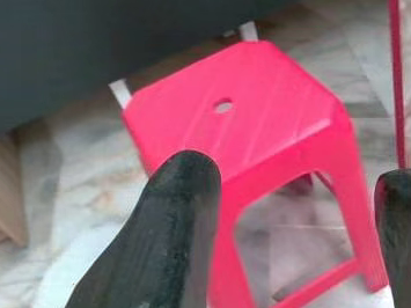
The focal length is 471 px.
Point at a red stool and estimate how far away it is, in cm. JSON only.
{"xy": [236, 109], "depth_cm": 66.3}
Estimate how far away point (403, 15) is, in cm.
56.9
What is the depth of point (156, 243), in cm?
6.5
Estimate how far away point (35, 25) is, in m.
1.005
